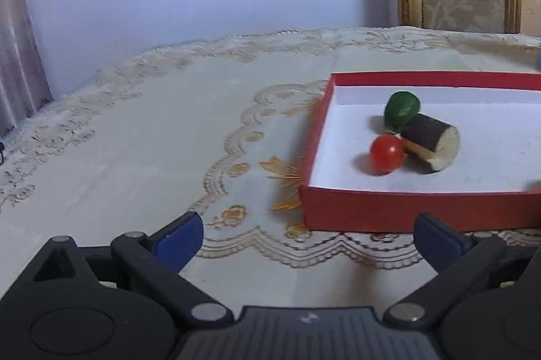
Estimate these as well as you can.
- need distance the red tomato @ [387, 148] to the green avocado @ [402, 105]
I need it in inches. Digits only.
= 2.5
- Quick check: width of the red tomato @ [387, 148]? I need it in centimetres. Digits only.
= 2.5
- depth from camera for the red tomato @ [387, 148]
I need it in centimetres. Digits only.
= 23.8
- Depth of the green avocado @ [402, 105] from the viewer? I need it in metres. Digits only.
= 0.285
